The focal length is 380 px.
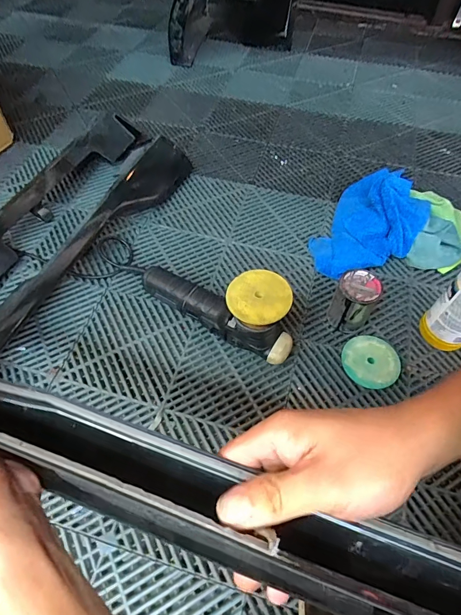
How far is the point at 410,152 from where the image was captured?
1007 millimetres

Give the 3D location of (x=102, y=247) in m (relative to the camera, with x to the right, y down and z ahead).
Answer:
(-0.275, -0.130, 0.818)

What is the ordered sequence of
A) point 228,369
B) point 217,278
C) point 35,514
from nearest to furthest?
1. point 35,514
2. point 228,369
3. point 217,278

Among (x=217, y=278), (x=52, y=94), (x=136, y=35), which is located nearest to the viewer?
(x=217, y=278)

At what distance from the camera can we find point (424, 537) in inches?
8.05

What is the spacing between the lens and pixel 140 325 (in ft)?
2.371

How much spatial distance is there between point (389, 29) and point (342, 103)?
55.0 cm

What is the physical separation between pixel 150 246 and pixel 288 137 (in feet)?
1.729

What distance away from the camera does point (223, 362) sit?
0.682 meters

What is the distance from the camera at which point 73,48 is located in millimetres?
1288

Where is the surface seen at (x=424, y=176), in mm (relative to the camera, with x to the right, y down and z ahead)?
(496, -336, 971)

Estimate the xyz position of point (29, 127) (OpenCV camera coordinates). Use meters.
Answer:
(-0.568, -0.509, 1.071)

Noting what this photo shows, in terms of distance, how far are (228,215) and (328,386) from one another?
45.4cm

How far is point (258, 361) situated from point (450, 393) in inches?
18.04

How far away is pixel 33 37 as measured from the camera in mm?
1336

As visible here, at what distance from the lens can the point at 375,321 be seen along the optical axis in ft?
2.404

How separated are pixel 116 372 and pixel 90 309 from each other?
0.483ft

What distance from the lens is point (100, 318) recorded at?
2.391 feet

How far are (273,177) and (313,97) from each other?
372 mm

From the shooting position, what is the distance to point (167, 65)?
1.250 m

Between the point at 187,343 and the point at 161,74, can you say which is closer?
the point at 187,343

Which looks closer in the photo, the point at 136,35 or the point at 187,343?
the point at 187,343

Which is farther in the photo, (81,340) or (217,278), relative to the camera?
(217,278)
